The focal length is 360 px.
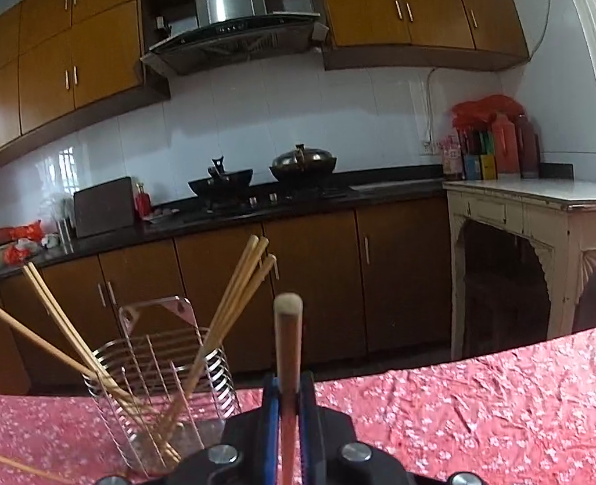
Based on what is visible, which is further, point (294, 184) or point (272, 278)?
point (294, 184)

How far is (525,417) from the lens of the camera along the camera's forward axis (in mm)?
304

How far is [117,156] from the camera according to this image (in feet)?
6.274

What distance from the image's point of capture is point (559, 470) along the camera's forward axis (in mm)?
215

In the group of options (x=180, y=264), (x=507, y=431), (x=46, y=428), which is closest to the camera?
(x=507, y=431)

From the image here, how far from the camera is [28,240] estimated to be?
1.802 m

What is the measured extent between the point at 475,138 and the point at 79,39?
2.220m

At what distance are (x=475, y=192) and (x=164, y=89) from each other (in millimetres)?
1636

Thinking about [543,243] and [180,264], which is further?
[180,264]

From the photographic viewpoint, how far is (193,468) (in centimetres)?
6.5

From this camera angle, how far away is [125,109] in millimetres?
1800

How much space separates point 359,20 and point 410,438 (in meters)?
1.724

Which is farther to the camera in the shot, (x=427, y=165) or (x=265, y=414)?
(x=427, y=165)

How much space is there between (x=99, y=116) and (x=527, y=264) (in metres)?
2.313

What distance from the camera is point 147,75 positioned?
154.2 centimetres

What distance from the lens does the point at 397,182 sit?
6.350 feet

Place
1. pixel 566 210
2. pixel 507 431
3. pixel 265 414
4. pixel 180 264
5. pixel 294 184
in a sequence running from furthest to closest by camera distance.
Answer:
pixel 294 184 > pixel 180 264 > pixel 566 210 > pixel 507 431 > pixel 265 414

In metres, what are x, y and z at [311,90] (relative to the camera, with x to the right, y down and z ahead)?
(0.076, -0.857, 1.879)

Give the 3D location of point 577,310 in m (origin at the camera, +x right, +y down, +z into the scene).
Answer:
(0.697, 0.137, 0.677)

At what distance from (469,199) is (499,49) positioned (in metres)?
1.063

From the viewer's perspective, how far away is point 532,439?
26.8 cm

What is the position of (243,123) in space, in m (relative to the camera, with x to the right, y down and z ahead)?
(-0.294, -0.668, 1.903)

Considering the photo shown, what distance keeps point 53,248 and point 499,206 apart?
88.87 inches
